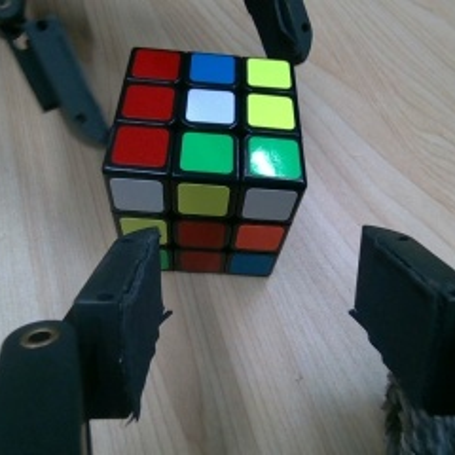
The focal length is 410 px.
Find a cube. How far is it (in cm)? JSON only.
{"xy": [203, 169], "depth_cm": 9.7}
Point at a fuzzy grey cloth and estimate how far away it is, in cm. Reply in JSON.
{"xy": [421, 435], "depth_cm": 10.1}
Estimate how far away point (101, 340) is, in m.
0.07
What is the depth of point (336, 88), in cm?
22.4
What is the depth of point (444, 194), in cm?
19.0
